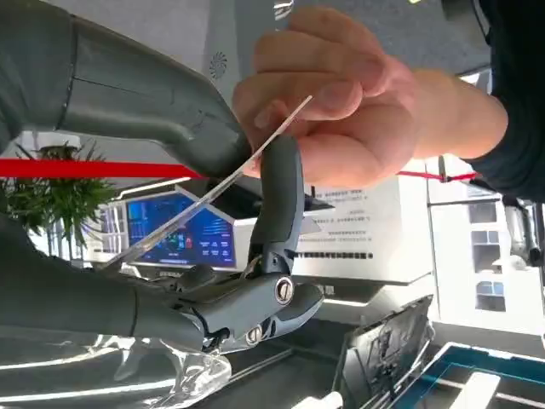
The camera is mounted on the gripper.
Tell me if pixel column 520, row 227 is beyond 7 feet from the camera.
no
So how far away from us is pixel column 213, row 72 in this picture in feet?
4.0 feet
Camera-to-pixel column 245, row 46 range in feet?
3.9 feet
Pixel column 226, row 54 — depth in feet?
3.9 feet
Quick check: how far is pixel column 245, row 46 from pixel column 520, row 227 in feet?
4.7 feet
